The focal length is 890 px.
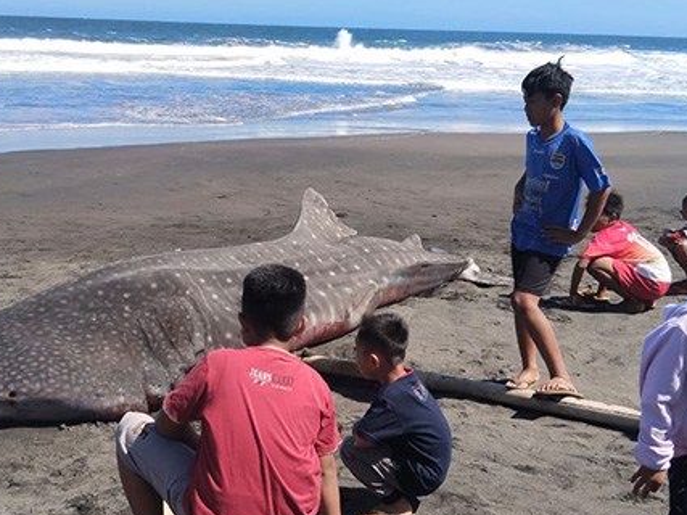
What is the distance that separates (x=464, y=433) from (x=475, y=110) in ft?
72.0

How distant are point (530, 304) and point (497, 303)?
7.38ft

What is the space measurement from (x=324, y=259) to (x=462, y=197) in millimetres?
5639

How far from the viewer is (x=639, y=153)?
677 inches

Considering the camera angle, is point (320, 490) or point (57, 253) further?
point (57, 253)

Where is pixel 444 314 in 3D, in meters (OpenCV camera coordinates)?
(0.82, 0.47, 7.35)

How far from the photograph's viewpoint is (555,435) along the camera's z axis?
508cm

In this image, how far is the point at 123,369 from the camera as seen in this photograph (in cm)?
520

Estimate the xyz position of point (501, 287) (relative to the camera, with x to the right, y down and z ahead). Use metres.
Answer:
(1.43, 0.27, 8.27)

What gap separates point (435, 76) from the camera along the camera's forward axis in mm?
41142

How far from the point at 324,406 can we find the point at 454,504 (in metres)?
1.19

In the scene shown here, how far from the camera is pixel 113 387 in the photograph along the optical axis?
5.09 m

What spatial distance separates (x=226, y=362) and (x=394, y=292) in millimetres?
4490

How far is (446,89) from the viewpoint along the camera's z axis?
3449cm

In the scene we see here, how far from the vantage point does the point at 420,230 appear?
1037 cm

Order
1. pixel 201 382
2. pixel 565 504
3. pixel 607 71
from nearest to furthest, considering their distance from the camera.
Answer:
pixel 201 382 → pixel 565 504 → pixel 607 71

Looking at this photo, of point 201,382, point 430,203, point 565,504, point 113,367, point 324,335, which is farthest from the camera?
point 430,203

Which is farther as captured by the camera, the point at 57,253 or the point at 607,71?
the point at 607,71

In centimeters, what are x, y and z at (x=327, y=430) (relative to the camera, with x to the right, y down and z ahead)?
(-6, 66, 342)

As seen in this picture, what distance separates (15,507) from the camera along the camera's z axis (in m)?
4.09

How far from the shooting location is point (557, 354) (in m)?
5.51

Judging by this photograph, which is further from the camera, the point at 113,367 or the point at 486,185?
the point at 486,185

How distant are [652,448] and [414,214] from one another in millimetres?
8150
